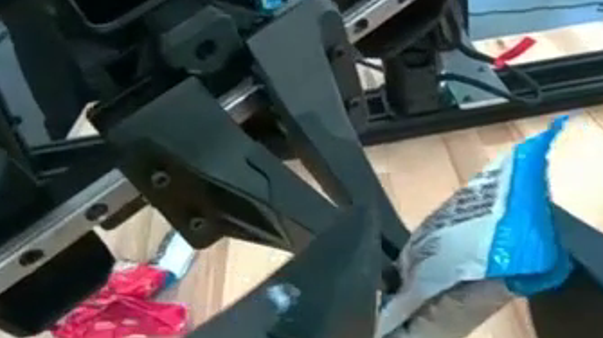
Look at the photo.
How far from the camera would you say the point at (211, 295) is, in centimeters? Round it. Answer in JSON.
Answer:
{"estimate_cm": 42}
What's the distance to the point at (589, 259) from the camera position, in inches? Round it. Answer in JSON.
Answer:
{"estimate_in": 3}
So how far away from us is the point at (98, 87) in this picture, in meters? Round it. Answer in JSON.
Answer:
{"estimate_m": 0.18}
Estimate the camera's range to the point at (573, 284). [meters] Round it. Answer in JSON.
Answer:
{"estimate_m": 0.08}
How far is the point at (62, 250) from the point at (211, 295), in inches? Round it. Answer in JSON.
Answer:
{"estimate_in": 9}
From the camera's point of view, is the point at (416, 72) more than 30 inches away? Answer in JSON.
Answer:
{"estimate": false}
